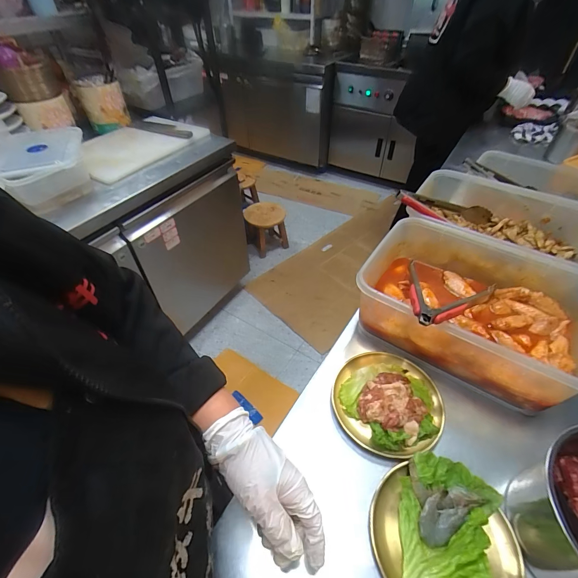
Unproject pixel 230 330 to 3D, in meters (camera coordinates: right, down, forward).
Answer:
(-0.294, 0.210, 1.593)

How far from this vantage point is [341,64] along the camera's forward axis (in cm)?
177.5

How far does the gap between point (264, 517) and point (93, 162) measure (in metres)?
1.195

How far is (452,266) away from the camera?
2.173 feet

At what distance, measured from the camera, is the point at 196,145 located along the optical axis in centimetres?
118.6

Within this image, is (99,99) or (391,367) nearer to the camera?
(391,367)

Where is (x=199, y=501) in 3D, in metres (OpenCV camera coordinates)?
(-0.070, 0.165, 0.247)

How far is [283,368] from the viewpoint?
143.6cm

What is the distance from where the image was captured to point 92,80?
1192 millimetres

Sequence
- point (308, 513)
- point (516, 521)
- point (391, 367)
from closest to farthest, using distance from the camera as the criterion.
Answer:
point (308, 513) → point (516, 521) → point (391, 367)

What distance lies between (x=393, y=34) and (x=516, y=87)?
0.933 metres

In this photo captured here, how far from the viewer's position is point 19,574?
0.439 ft

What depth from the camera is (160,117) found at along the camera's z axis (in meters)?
1.313

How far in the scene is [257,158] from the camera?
2.532 meters

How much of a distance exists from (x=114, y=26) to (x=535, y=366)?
1.919 metres

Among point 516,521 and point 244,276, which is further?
point 244,276

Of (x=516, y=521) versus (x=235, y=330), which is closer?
(x=516, y=521)

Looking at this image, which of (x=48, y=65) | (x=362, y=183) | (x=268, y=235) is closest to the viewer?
(x=48, y=65)

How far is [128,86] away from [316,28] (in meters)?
1.168

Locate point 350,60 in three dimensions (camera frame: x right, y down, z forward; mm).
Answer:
(340, -1260, 1752)

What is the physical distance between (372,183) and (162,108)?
4.680 feet

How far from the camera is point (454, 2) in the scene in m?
1.036

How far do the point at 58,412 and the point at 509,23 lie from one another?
1610 mm
